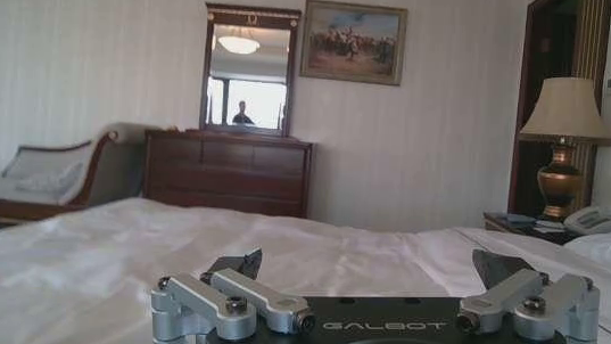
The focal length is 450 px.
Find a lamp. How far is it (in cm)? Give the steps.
Position in the image: (566, 117)
Opposite edges: (547, 79), (579, 188)
Size in pixels = sqrt((579 - 547)^2 + (188 - 79)^2) = 114 px
Real size: about 57.2 cm
Depth = focal length * real size / size in pixels = 450 * 57.2 / 114 = 225.8 cm
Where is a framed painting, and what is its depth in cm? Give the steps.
Position in the image: (354, 41)
Opposite edges: (303, 37), (403, 47)
Size in pixels = sqrt((403 - 303)^2 + (47 - 37)^2) = 100 px
Real size: about 79.5 cm
Depth = focal length * real size / size in pixels = 450 * 79.5 / 100 = 357.8 cm
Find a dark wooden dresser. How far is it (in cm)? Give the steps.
Position in the image: (253, 174)
Opposite edges: (145, 166), (309, 178)
Size in pixels = sqrt((309 - 145)^2 + (178 - 166)^2) = 164 px
Real size: about 114.1 cm
Depth = focal length * real size / size in pixels = 450 * 114.1 / 164 = 313.1 cm
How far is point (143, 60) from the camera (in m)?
3.542
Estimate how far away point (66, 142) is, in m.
3.554
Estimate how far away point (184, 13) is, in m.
3.535
